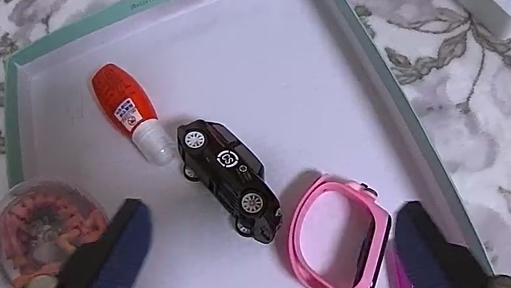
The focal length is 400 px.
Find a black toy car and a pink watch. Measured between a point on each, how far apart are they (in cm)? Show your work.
Black toy car: pixel (213, 154), depth ≈ 19.7 cm
Pink watch: pixel (371, 253), depth ≈ 17.9 cm
Gap across the image ≈ 9.0 cm
Depth gap = 19.7 − 17.9 = 1.8 cm
Straight-line distance = √(gap across the image² + depth gap²) = √(9.0² + 1.8²) = 9.2 cm
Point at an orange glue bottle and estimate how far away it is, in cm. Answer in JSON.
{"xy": [123, 98], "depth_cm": 22.8}
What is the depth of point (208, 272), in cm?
19.9
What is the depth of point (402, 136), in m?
0.220
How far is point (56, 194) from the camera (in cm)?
19.0
